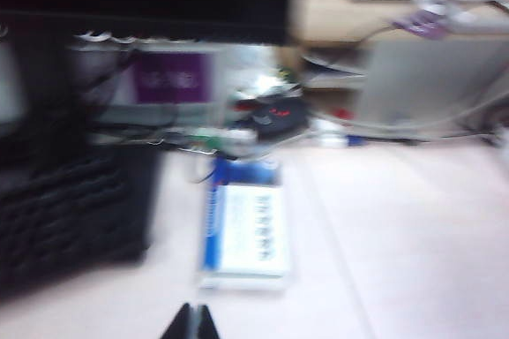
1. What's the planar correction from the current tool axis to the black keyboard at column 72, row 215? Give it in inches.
7 left; 8 down
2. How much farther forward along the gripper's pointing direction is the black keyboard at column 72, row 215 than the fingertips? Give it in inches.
11
